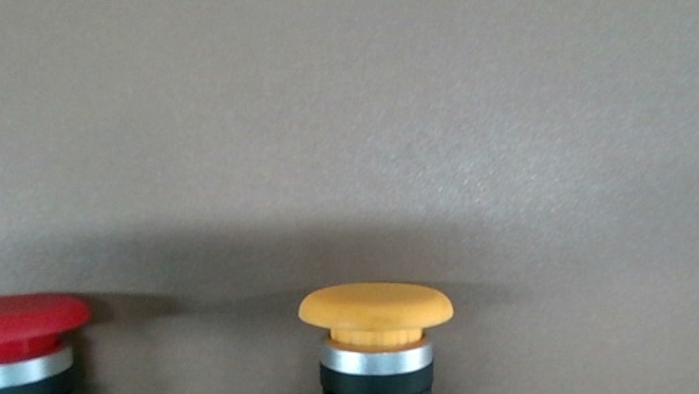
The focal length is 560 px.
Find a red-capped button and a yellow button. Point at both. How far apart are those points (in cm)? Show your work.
Red-capped button: at (16, 327), depth ≈ 13.9 cm
Yellow button: at (363, 315), depth ≈ 14.0 cm
Offset in the image plane ≈ 8.8 cm
Depth offset = 14.0 − 13.9 = 0.1 cm
Straight-line distance = √(offset in the image plane² + depth offset²) = √(8.8² + 0.1²) = 8.8 cm
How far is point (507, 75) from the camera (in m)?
0.161
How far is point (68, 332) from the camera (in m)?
0.160
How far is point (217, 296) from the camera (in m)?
0.163
